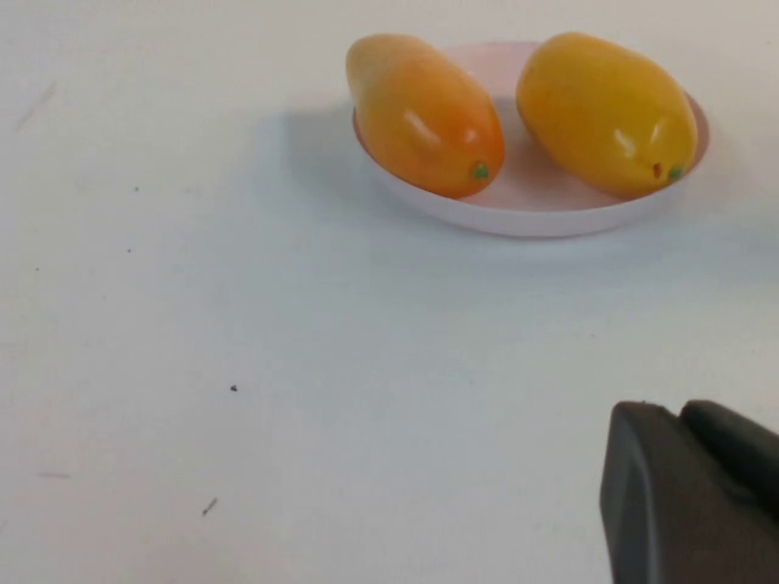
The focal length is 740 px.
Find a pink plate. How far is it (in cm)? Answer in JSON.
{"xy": [533, 200], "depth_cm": 36.8}
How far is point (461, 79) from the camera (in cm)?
35.0
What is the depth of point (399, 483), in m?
0.25
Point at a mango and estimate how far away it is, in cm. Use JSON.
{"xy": [606, 112], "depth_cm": 33.8}
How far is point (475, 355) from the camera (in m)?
0.29
